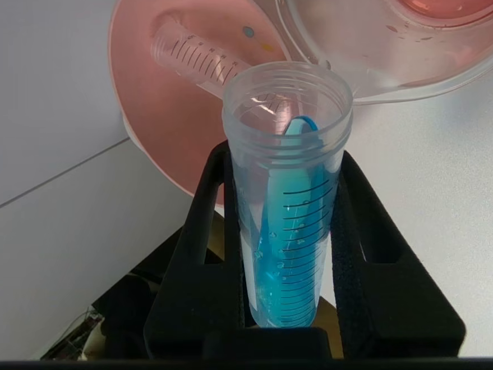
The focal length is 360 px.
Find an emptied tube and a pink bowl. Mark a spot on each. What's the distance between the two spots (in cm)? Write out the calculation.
Emptied tube: at (183, 51), depth ~ 23.9 cm
Pink bowl: at (170, 110), depth ~ 28.2 cm
Gap across the image ~ 3.7 cm
Depth gap = 28.2 - 23.9 = 4.3 cm
Straight-line distance = sqrt(gap across the image**2 + depth gap**2) = sqrt(3.7**2 + 4.3**2) = 5.7 cm
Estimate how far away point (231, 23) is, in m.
0.251
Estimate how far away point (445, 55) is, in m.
0.198
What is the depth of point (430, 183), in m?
0.242
